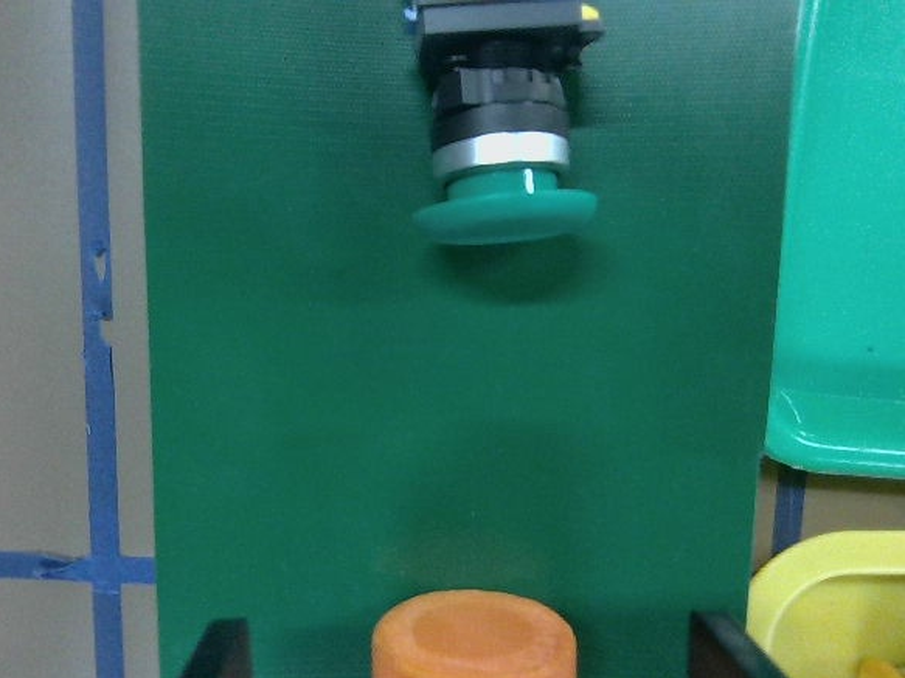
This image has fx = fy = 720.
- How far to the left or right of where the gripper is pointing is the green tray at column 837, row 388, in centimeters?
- Right 13.1 centimeters.
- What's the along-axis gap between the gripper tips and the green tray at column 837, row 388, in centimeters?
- 8.5 centimeters.
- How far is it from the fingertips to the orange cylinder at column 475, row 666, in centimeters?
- 1.7 centimeters.
